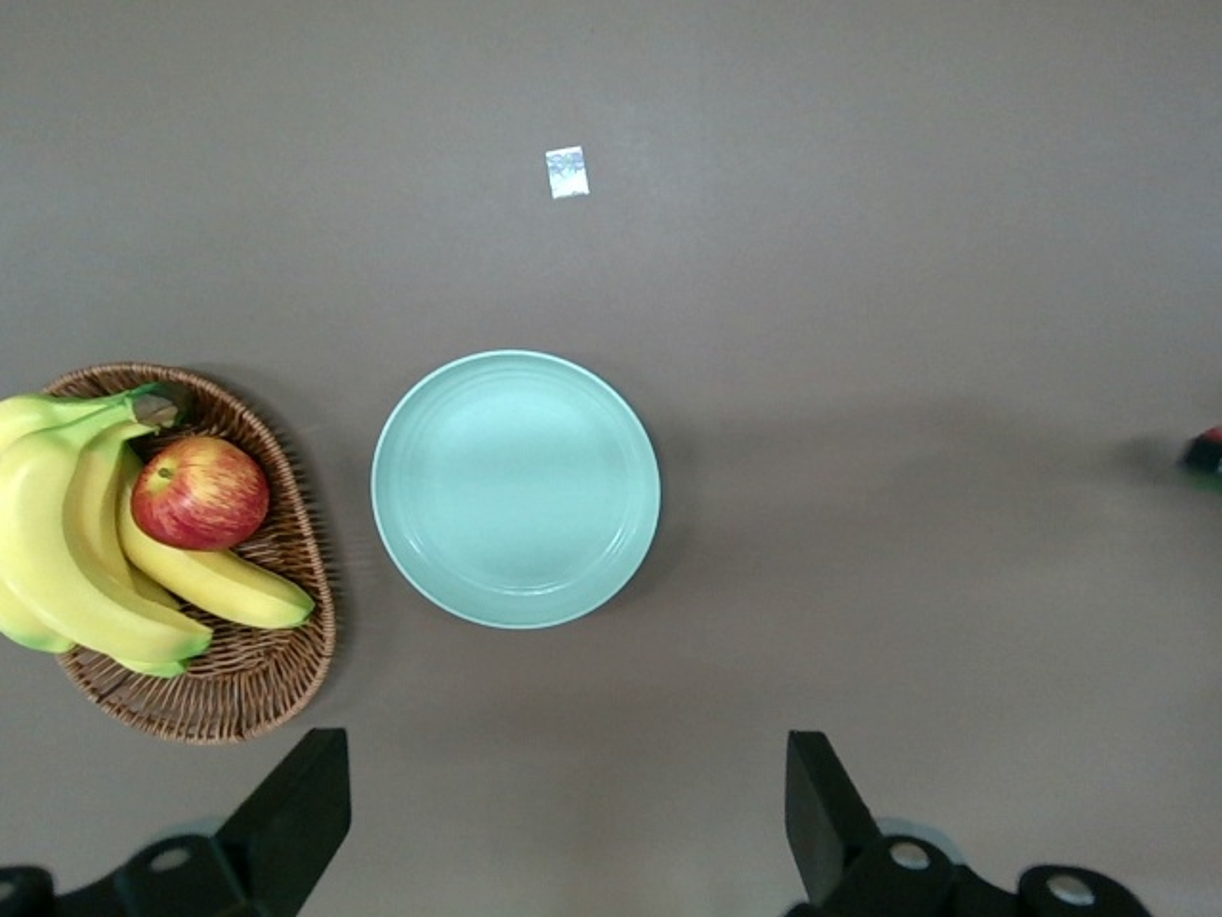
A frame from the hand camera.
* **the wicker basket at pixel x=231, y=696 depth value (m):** 0.553
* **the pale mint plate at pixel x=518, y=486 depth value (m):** 0.526
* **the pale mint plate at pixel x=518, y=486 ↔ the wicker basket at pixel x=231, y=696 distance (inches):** 10.7
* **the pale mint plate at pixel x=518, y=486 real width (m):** 0.199
